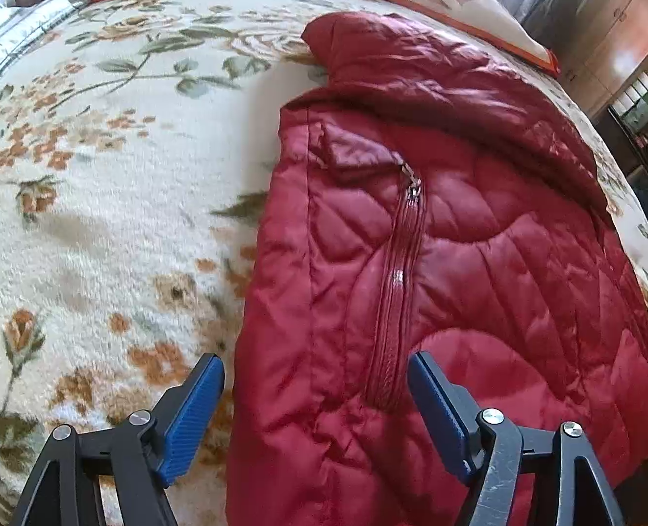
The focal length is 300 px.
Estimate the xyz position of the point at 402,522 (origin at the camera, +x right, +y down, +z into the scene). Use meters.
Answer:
(0.033, 0.102, 0.087)

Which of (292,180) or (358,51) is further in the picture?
(358,51)

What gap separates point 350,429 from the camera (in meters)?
0.104

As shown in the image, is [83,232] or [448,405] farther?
[83,232]

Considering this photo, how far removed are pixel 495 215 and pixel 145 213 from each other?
0.775 feet

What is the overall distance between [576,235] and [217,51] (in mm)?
443

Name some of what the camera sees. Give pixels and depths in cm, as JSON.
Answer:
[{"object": "puffy red jacket", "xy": [449, 255], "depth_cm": 16.1}]

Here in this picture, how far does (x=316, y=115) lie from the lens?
20.6cm

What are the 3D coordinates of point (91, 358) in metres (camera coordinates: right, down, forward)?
(-0.117, 0.047, 0.118)

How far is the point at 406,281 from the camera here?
14.6cm

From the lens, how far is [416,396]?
3.98 inches

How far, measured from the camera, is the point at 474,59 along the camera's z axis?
9.48 inches

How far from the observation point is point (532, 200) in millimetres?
228

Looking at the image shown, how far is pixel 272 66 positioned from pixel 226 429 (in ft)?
1.137

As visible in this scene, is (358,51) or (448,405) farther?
(358,51)

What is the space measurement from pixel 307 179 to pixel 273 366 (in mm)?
101

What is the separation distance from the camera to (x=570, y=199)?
0.822 ft

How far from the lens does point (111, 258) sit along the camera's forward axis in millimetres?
150
